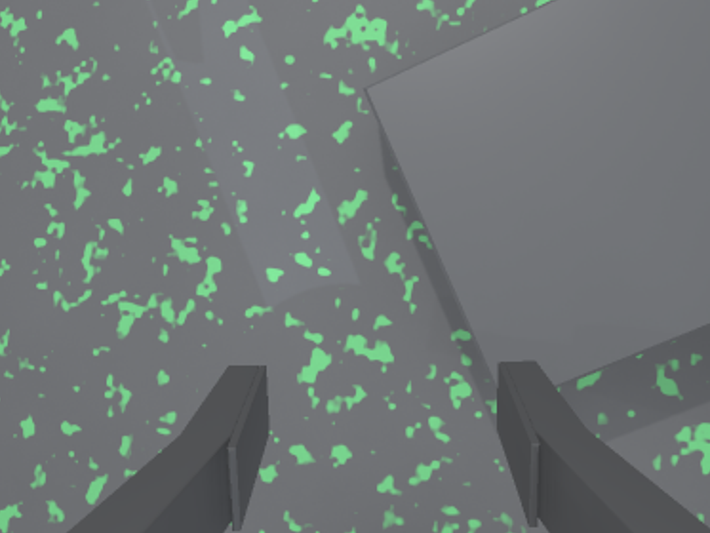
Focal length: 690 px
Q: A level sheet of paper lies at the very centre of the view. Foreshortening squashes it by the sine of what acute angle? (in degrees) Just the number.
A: 79
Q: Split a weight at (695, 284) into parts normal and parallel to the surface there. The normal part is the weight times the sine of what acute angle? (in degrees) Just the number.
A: 90
